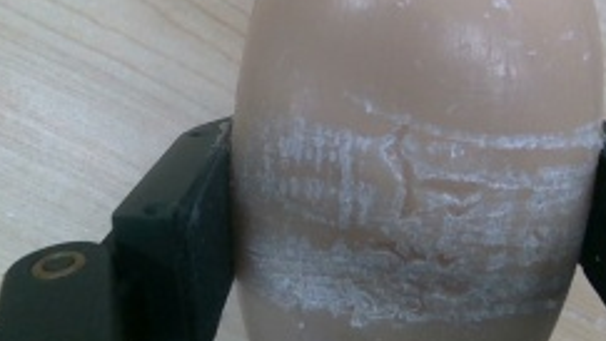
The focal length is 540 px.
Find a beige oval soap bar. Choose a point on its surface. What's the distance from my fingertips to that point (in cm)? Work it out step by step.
Where the fingertips would meet: pixel (416, 170), depth ~ 11.2 cm
Beige oval soap bar: pixel (415, 140), depth ~ 7.1 cm
Forward = object depth - fingertip depth = 7.1 - 11.2 = -4.1 cm
Right of the fingertips ~ -0.3 cm
Down from the fingertips ~ -0.6 cm
Straight-line distance = sqrt(forward**2 + right**2 + down**2) = sqrt((-4.1)**2 + (-0.3)**2 + (-0.6)**2) = 4.2 cm
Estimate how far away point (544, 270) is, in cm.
7.9
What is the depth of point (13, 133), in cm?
14.2
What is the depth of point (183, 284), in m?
0.068
